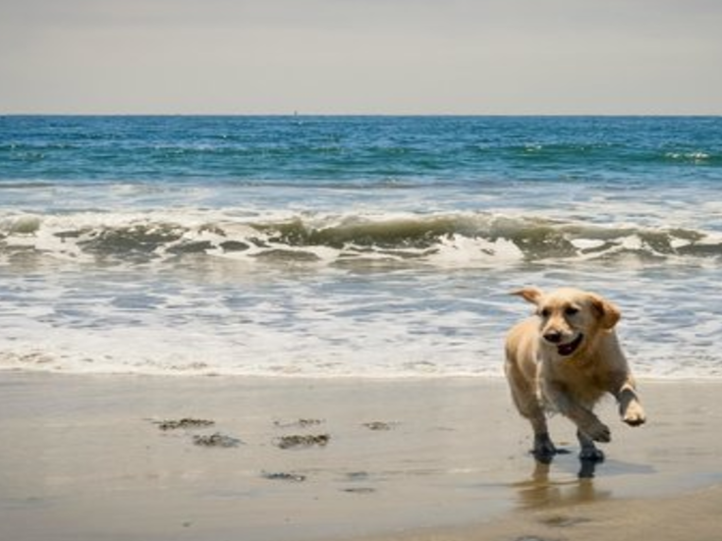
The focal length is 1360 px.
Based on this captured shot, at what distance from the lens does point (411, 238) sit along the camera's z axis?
59.3 feet

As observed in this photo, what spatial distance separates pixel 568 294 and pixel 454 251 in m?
11.2

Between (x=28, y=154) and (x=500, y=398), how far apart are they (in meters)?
32.4

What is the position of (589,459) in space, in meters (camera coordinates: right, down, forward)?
(1.08, 0.89, 6.36)

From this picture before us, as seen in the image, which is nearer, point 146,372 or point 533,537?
point 533,537

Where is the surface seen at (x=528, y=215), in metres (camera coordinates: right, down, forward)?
(2.50, -0.82, 20.13)

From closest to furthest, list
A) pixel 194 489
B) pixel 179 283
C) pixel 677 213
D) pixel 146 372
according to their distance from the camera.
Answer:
pixel 194 489
pixel 146 372
pixel 179 283
pixel 677 213

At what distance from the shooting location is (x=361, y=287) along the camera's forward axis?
44.3 feet

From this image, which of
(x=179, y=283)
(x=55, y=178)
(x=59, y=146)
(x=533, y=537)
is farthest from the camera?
(x=59, y=146)

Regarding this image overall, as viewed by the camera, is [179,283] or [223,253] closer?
[179,283]

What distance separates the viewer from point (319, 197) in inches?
984

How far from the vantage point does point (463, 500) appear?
552 cm

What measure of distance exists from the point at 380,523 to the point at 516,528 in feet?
1.73

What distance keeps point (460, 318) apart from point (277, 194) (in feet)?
48.2

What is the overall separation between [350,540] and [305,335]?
18.3 feet

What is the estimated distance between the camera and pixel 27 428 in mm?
7229

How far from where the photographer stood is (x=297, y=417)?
7.47 meters

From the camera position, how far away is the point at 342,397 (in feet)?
26.5

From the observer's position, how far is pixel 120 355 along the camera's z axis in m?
9.67

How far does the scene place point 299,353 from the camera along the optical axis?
9636mm

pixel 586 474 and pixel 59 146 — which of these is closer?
pixel 586 474

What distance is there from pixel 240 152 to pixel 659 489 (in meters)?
35.9

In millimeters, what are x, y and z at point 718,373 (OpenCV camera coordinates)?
(2317, 669, 8720)
